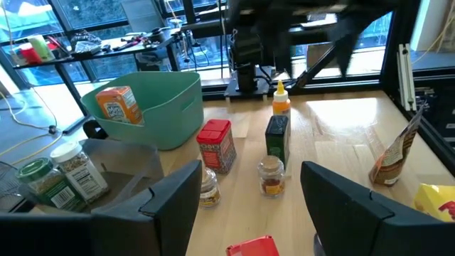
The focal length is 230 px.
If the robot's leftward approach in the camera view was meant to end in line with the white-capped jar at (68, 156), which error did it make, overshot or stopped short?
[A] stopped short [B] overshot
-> [A]
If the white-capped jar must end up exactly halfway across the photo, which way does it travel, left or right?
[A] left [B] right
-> [B]
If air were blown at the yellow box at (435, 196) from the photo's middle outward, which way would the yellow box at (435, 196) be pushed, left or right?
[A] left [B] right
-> [B]
